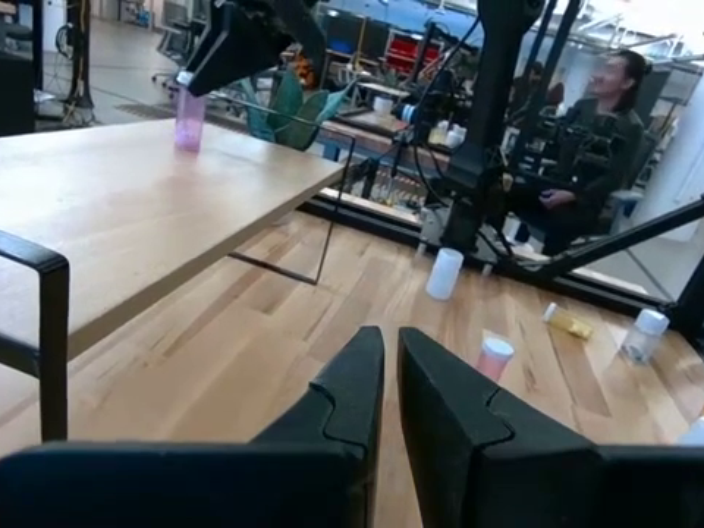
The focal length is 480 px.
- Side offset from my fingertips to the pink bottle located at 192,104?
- Left 14.4 centimeters
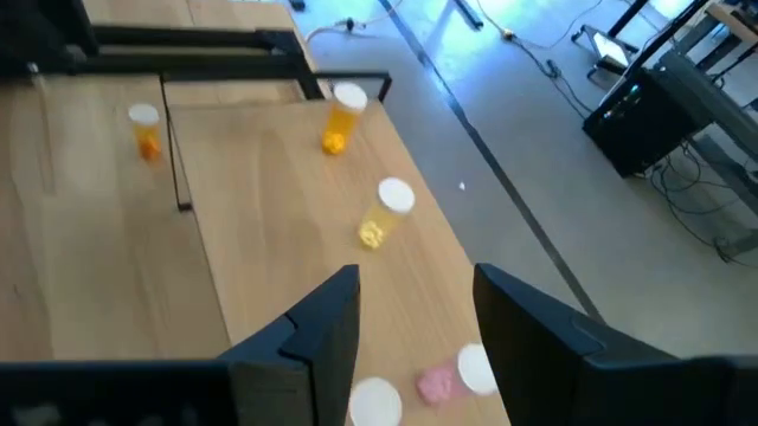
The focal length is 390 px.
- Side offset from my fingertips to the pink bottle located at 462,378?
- Right 2.9 centimeters
